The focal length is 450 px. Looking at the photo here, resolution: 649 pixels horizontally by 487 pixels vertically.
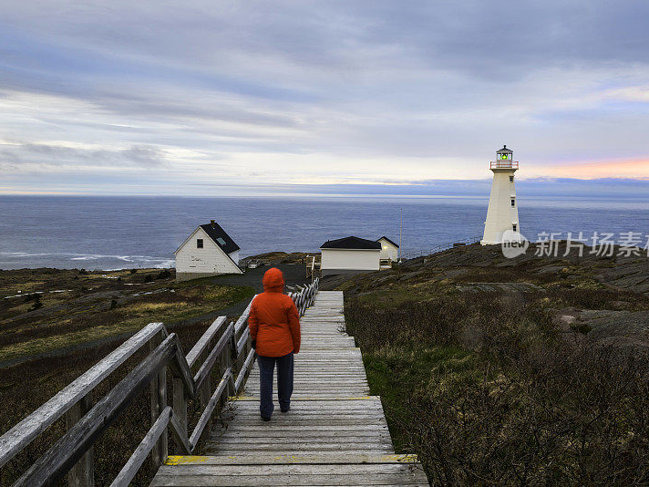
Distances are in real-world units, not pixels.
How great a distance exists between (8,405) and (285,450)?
30.1 feet

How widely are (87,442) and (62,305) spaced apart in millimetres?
42194

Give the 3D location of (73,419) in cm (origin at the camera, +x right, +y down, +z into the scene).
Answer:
(-134, 94, 247)

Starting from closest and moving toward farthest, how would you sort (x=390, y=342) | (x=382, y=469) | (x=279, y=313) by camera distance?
1. (x=382, y=469)
2. (x=279, y=313)
3. (x=390, y=342)

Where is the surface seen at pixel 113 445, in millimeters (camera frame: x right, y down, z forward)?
(-2538, 2436, 5561)

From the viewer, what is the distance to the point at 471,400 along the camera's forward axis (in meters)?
5.17

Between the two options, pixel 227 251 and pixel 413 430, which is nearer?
pixel 413 430

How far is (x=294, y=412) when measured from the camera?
5.79m

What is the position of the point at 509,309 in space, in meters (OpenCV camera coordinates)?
(5.12, 1.83, 12.36)

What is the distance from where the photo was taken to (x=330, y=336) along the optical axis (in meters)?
11.9

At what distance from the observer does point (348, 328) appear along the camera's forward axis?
13357 mm

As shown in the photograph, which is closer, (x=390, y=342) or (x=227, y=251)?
(x=390, y=342)

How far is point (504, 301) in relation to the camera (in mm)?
14172

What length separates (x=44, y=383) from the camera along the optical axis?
13.4m

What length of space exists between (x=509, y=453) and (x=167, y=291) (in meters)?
38.6

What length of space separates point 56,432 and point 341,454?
5130 mm

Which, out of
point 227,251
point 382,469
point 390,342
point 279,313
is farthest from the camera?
point 227,251

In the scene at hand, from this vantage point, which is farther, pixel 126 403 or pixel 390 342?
pixel 390 342

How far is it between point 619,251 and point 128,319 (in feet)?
114

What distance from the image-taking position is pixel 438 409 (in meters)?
4.98

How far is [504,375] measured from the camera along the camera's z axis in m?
7.04

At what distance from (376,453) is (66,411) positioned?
2933mm

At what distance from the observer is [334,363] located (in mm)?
8833
